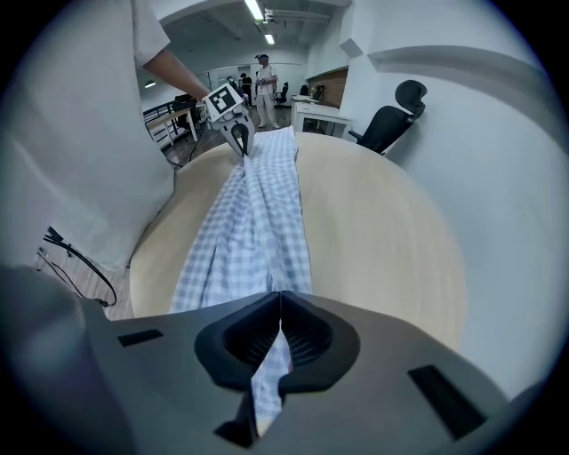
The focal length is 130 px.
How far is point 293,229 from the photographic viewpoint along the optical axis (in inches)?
10.02

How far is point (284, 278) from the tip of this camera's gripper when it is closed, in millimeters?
97

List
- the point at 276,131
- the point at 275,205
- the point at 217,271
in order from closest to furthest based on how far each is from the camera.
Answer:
the point at 217,271, the point at 275,205, the point at 276,131

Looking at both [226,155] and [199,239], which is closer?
[199,239]

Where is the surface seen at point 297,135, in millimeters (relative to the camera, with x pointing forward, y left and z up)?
(589, -80, 433)

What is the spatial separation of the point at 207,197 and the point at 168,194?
131mm

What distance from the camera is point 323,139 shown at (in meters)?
0.586

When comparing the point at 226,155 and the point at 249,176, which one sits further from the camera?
the point at 226,155

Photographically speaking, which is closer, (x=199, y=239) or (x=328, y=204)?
(x=199, y=239)

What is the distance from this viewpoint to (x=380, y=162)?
1.603 feet

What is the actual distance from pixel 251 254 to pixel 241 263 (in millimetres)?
22

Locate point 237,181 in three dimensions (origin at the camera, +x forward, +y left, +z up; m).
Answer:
(0.340, 0.114, 0.112)

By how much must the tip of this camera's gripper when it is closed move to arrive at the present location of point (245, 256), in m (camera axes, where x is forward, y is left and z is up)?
(0.114, 0.052, -0.001)

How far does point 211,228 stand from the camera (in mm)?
253

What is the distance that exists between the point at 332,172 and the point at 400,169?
41.6 centimetres

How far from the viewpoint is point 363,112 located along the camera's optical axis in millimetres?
1104

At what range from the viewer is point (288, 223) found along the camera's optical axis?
263 mm

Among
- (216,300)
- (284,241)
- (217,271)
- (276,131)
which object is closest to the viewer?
(216,300)

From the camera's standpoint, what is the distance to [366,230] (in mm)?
264

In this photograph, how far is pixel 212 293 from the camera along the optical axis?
180 millimetres

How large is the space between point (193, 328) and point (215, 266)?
0.178 meters

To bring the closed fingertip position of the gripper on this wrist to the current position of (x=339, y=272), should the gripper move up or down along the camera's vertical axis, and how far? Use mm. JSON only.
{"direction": "down", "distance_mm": 28}

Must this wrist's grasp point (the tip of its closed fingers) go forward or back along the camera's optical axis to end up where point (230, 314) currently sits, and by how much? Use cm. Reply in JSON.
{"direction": "back", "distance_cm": 4.5}

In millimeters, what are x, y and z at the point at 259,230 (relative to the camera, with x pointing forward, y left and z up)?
(250, 41, -12)

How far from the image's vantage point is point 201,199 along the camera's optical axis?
1.013ft

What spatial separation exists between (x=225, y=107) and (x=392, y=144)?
1.254 m

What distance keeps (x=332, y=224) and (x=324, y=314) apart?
0.226m
